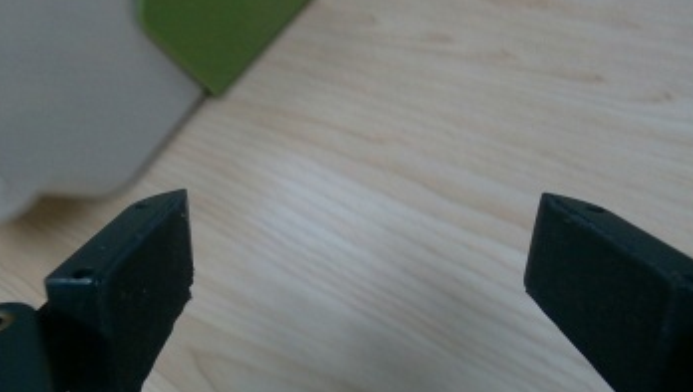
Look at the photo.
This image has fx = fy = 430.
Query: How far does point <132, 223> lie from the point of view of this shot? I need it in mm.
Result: The estimated depth of point <132, 223> from the camera is 75 millimeters.
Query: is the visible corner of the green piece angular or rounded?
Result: angular, with straight edges
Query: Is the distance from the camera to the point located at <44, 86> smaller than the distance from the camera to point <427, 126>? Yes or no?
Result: yes
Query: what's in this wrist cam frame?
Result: Two dark gripper fingers are open over a light wood-grain surface, with part of a grey object and a green piece at the top left.
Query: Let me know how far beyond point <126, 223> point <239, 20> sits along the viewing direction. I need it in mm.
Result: The depth gap between point <126, 223> and the farther point <239, 20> is 154 millimeters.
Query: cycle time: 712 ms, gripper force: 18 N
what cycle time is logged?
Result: 712 ms
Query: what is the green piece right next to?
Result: It's right next to the pale grey object.
